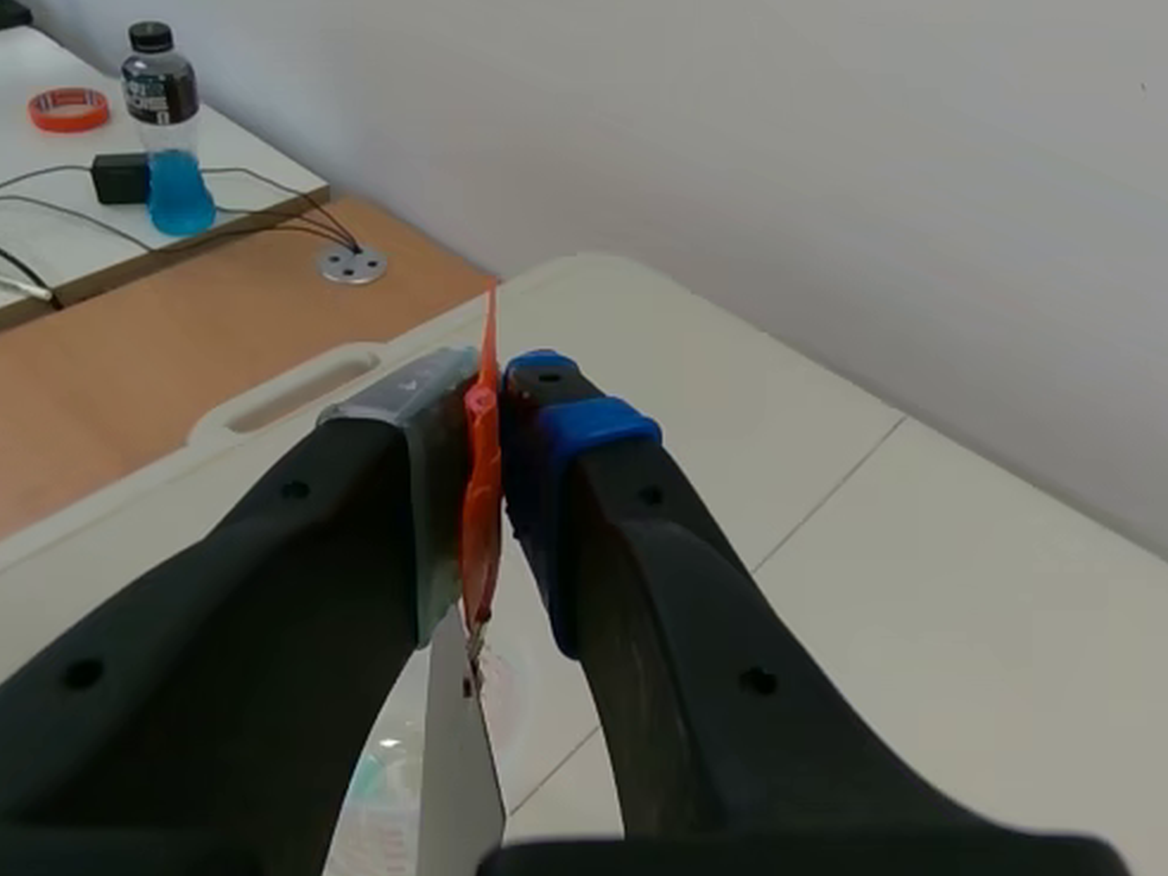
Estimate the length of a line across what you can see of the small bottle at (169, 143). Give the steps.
Physical size: about 23.0 cm
Edge pixels: (149, 21), (185, 236)
Apparent size = sqrt((185 - 149)^2 + (236 - 21)^2) = 218 px
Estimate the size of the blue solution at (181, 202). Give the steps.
Physical size: about 9.4 cm
Edge pixels: (181, 150), (181, 236)
Apparent size = 236 - 150 = 86 px
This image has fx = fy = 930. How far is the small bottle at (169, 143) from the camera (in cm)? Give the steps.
Distance from the camera = focal length * physical size / apparent size = 930 * 23.0 / 218 = 98.1 cm
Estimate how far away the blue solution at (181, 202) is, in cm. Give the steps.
Distance from the camera = focal length * physical size / apparent size = 930 * 9.4 / 86 = 101.7 cm
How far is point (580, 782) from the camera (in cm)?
40.3
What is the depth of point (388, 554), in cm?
10.0
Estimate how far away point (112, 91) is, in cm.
125.1
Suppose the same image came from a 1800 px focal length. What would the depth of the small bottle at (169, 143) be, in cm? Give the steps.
Distance from the camera = focal length * physical size / apparent size = 1800 * 23.0 / 218 = 189.9 cm
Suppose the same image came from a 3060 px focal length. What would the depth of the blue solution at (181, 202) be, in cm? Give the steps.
Distance from the camera = focal length * physical size / apparent size = 3060 * 9.4 / 86 = 334.5 cm
